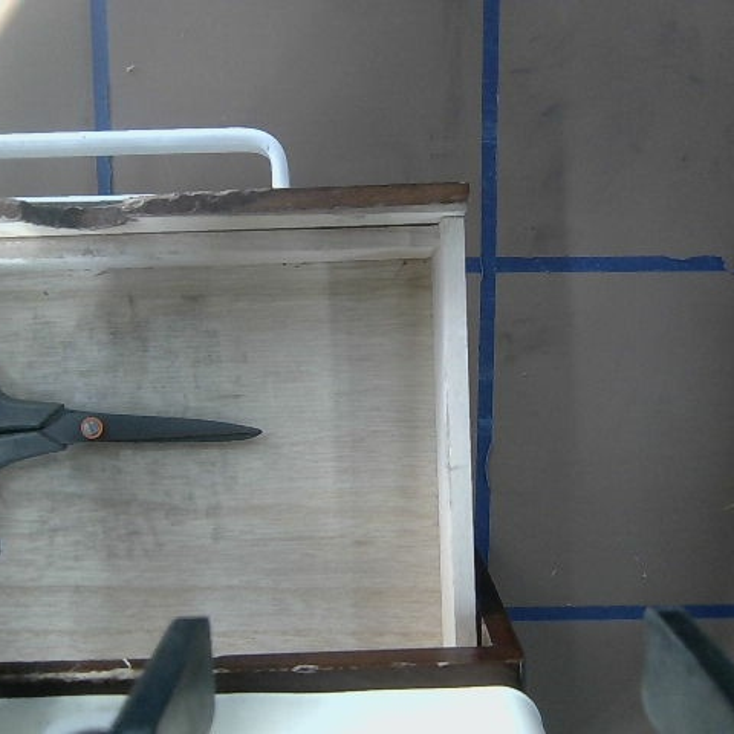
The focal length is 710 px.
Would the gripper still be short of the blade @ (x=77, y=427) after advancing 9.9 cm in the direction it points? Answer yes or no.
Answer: Yes
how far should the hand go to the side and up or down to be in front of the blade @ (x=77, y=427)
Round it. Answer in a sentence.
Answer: Along its own axes, the gripper should go toward the blade @ (x=77, y=427) by 15 cm to the left and 1 cm up.
